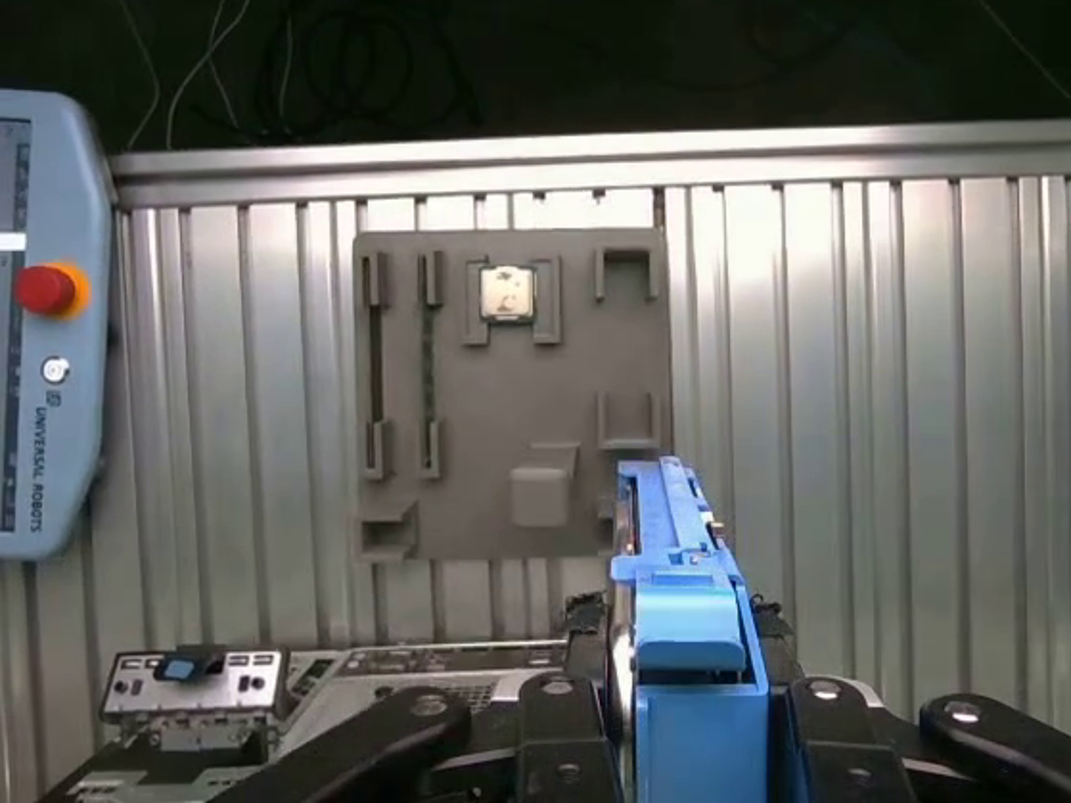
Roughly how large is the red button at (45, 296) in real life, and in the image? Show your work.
Actual size: about 2.9 cm
Edges: (45, 267), (45, 315)
Size in the image = 315 - 267 = 48 px
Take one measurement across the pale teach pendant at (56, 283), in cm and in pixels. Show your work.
Actual size: about 28.5 cm
Edges: (56, 94), (56, 550)
Size in the image = 550 - 94 = 456 px
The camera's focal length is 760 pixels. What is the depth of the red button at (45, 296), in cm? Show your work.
Depth = focal length * actual size / size in the image = 760 * 2.9 / 48 = 45.9 cm
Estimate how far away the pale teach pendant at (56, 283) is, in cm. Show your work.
Depth = focal length * actual size / size in the image = 760 * 28.5 / 456 = 47.5 cm
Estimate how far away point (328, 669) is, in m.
0.47
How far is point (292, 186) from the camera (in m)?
0.50
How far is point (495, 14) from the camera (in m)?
1.31
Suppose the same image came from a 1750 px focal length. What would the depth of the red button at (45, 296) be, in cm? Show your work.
Depth = focal length * actual size / size in the image = 1750 * 2.9 / 48 = 105.7 cm
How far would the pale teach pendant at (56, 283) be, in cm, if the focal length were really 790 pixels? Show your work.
Depth = focal length * actual size / size in the image = 790 * 28.5 / 456 = 49.4 cm
